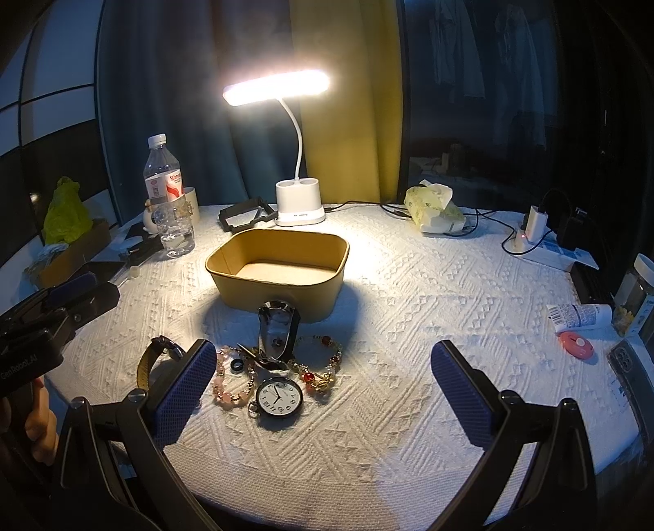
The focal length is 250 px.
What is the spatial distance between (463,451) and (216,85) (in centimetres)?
72.9

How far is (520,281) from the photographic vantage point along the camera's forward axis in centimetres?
29.1

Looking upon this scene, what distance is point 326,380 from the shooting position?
7.94 inches

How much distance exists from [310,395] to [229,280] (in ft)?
0.480

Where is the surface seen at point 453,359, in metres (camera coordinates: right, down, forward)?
(0.052, 0.036, 0.087)

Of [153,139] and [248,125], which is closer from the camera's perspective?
[153,139]

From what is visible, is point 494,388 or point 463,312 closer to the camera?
point 494,388

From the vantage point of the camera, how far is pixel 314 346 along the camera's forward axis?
242 millimetres

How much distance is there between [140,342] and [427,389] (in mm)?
320

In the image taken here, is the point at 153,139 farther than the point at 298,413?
Yes

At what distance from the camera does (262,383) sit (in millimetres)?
198

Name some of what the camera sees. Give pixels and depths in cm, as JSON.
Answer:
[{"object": "bench", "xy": [409, 294], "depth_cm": 29.5}, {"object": "empty yellow box", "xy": [278, 272], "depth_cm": 34.4}, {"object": "pocket watch", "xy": [279, 398], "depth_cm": 18.7}]

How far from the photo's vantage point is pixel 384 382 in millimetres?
201

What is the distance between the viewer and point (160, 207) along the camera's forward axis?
0.348 metres

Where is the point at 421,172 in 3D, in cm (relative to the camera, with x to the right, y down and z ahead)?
(22.9, -23.1, 53.0)

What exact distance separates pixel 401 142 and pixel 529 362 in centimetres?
46.8

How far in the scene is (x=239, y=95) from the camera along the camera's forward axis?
0.955 ft

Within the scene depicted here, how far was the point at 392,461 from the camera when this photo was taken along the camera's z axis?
14.0 centimetres
